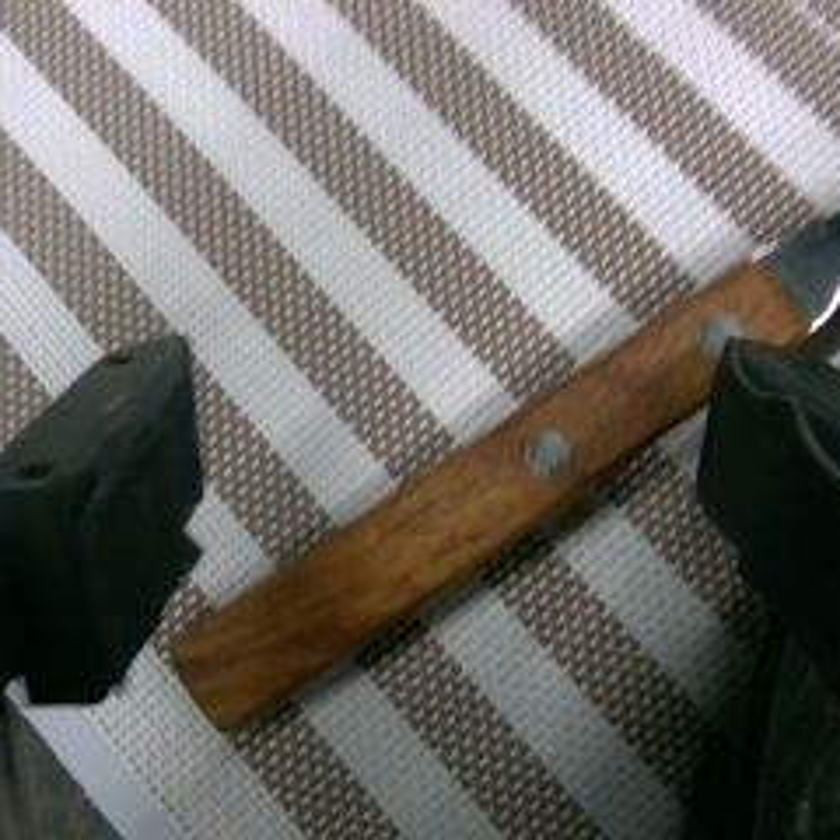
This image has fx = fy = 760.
Write the position of the wooden handle relative to the camera as x, y, z, in inches, using the axes x right, y down, z forward.
(0.4, 0.5, 4.1)

